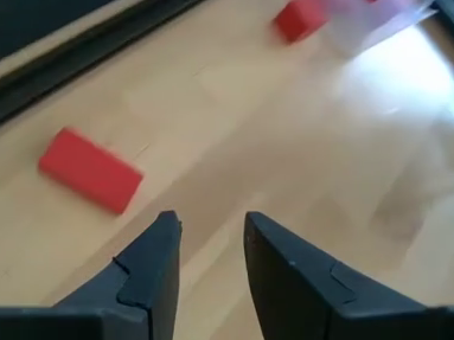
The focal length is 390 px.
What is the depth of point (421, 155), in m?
0.397
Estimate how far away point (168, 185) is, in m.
0.274
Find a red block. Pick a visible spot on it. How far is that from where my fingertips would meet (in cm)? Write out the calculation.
Where the fingertips would meet: pixel (211, 233), depth ≈ 11.0 cm
Red block: pixel (78, 162), depth ≈ 23.9 cm
Ahead = object depth − fingertip depth = 23.9 − 11.0 = 12.9 cm
Right of the fingertips ≈ -7.0 cm
Down from the fingertips ≈ -2.1 cm
Total distance = √(ahead² + right² + down²) = √(12.9² + (-7.0)² + (-2.1)²) = 14.8 cm
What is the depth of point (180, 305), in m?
0.252
